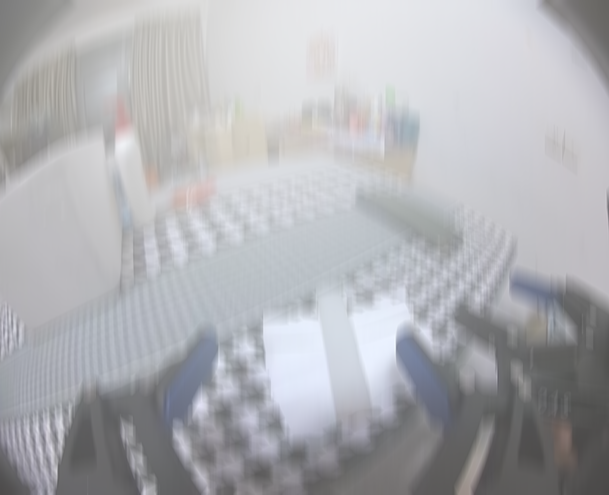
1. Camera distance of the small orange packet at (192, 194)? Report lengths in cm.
31.8
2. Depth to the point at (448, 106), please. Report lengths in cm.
71.0
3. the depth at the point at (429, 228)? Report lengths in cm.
27.0
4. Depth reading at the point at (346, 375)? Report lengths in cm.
13.4
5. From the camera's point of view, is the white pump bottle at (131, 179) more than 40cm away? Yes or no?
No.
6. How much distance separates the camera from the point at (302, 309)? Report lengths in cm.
18.6
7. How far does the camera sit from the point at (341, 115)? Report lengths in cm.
101.9
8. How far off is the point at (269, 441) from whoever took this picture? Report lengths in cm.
10.6
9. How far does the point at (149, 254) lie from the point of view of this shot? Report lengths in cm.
23.8
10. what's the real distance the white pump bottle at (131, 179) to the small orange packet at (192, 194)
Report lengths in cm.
10.4
